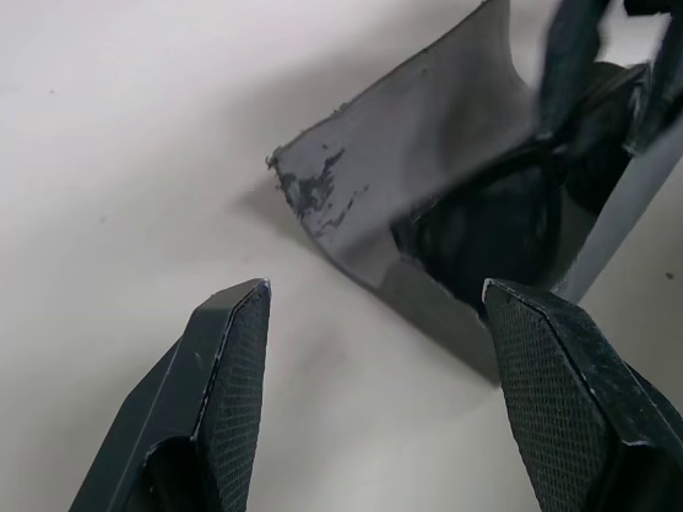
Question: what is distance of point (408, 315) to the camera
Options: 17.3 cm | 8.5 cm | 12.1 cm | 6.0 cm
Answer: 17.3 cm

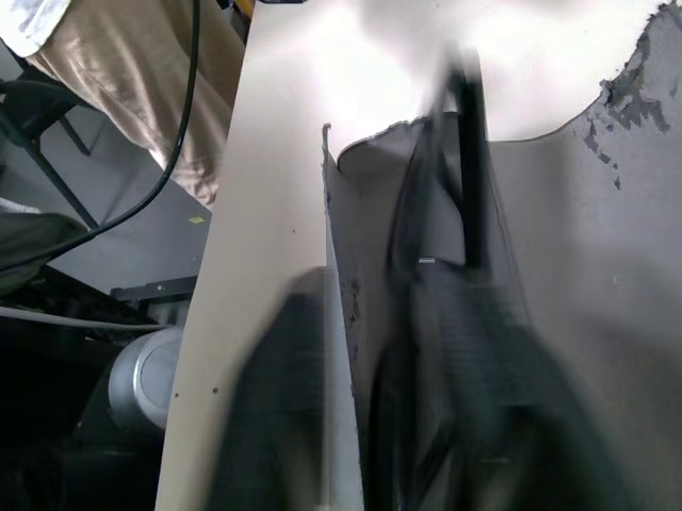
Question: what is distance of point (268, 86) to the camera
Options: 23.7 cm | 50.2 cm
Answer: 23.7 cm

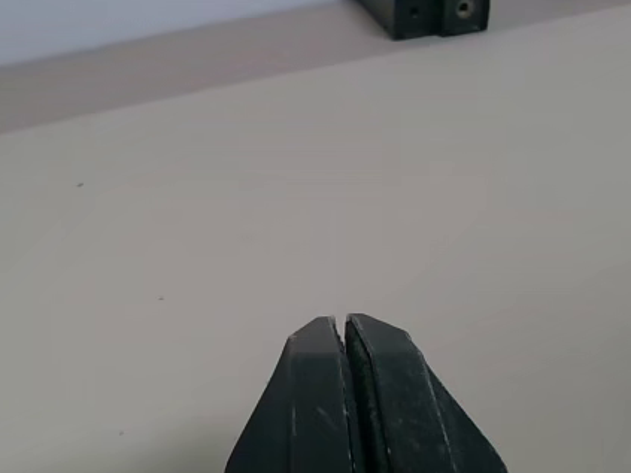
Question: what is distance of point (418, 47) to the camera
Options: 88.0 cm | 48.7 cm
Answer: 48.7 cm

